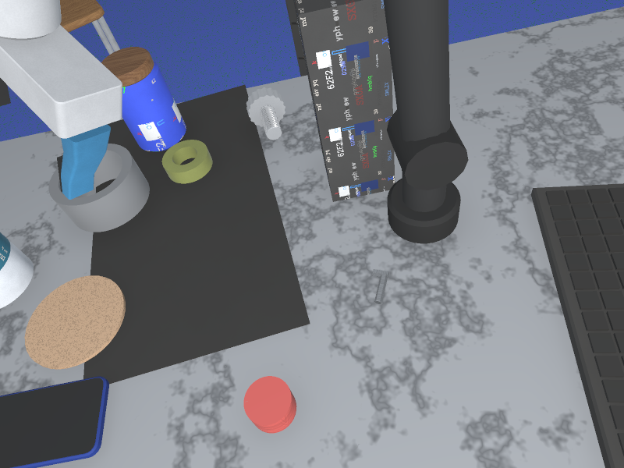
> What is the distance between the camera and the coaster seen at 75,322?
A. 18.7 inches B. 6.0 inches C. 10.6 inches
A
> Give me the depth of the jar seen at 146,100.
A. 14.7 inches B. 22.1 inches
B
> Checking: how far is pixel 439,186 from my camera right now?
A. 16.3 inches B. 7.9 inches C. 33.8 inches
A
